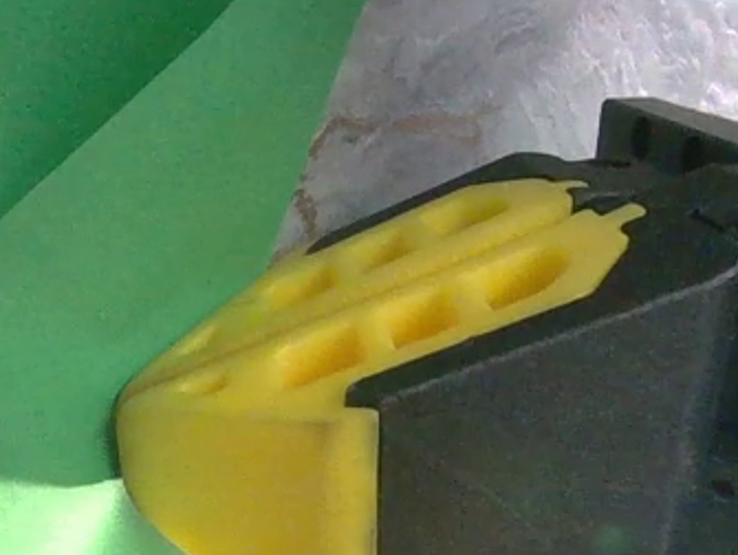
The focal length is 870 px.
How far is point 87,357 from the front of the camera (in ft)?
0.335

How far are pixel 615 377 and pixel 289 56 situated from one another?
6.5 cm

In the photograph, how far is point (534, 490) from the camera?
8.5cm

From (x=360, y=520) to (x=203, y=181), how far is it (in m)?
0.050

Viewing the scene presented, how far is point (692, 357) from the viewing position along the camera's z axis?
0.083 metres

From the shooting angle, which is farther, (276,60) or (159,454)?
(276,60)

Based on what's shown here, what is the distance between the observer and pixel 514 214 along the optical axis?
0.110 m

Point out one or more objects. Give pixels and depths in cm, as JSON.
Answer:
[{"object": "paper", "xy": [93, 142], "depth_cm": 10.0}]

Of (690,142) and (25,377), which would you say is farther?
(690,142)

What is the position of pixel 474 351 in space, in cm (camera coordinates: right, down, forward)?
(1.0, 0.7, 8.3)

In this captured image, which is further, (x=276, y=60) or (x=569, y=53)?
(x=569, y=53)

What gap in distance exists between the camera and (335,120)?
13.7 cm

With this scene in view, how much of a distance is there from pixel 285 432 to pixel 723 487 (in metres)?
0.050

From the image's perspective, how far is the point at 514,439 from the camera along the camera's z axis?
83mm

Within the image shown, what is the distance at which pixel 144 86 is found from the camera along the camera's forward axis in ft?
0.344

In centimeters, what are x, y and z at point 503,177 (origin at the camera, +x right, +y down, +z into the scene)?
(1.9, -1.4, 12.5)

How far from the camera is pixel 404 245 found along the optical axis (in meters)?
0.117
